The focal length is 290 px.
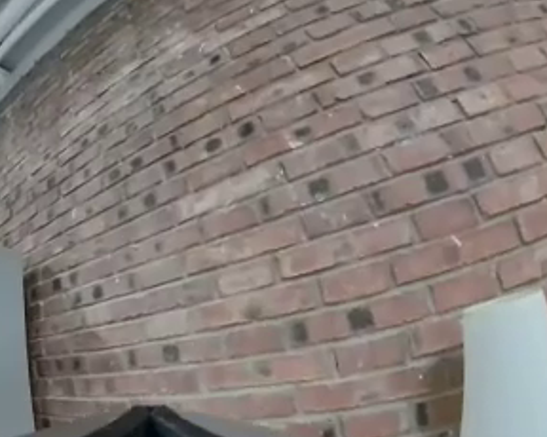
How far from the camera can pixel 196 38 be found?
2.435 ft

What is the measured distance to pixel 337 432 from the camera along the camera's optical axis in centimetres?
42.9

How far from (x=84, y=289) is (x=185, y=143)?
45.1 cm

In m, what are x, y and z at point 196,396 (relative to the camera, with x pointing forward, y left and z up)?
(0.481, 0.126, -0.344)

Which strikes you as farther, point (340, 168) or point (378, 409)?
point (340, 168)

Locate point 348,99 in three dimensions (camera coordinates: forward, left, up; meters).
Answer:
(0.597, -0.156, 0.231)

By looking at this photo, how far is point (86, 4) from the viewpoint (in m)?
0.973

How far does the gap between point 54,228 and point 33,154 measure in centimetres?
38.2

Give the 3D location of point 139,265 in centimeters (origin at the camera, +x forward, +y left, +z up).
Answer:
(58.7, 29.3, -10.1)

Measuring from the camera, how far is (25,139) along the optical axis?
85.7 cm

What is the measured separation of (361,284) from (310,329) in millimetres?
113

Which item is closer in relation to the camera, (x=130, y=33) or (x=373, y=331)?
(x=373, y=331)

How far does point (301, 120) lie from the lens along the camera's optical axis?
0.605 m

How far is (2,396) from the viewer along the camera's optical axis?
1.271 ft

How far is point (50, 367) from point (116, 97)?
838 mm

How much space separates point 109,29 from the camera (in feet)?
2.910

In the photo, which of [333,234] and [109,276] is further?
[109,276]

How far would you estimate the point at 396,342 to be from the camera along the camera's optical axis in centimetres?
46.2

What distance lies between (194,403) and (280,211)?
0.406 meters

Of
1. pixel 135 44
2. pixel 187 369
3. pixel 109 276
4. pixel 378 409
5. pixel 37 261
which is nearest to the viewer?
pixel 378 409

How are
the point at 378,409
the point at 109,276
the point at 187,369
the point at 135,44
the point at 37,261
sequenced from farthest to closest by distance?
the point at 135,44 → the point at 37,261 → the point at 109,276 → the point at 187,369 → the point at 378,409

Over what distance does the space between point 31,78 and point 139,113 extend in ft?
2.851

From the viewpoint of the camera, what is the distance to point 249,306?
20.42 inches
